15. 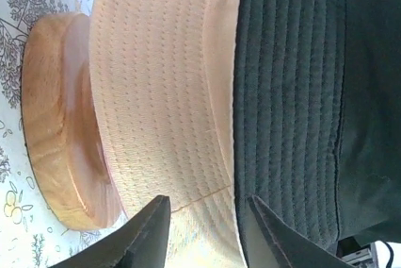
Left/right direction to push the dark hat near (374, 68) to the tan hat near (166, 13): left.
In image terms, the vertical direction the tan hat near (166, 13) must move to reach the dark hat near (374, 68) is down.
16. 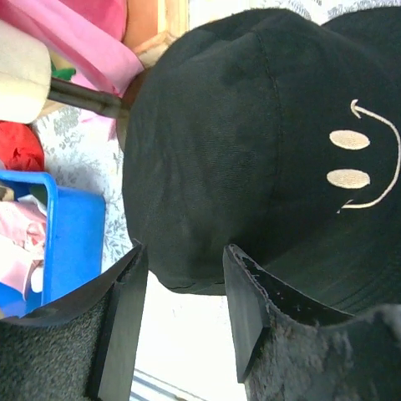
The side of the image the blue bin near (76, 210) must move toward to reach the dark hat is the right.
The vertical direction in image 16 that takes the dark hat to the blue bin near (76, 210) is down.
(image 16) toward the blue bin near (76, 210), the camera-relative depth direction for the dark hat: farther
